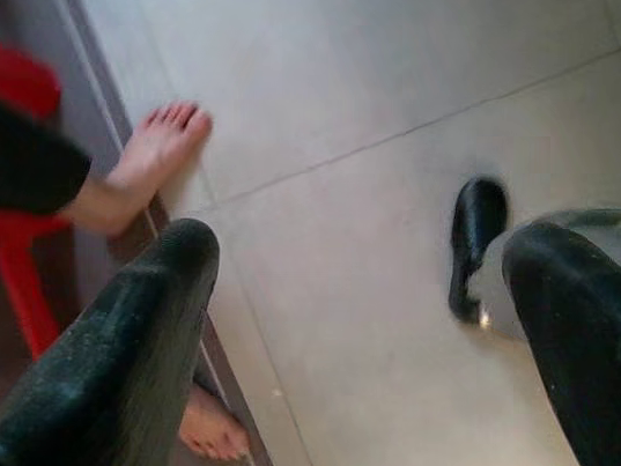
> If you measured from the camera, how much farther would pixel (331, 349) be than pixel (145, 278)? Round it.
approx. 0.59 m
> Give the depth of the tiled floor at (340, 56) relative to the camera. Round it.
approx. 0.62 m
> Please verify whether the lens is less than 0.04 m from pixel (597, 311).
no
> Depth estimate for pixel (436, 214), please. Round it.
approx. 0.62 m
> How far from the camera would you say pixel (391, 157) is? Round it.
approx. 0.62 m
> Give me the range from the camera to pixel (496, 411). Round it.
approx. 0.64 m
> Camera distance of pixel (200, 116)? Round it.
approx. 0.64 m
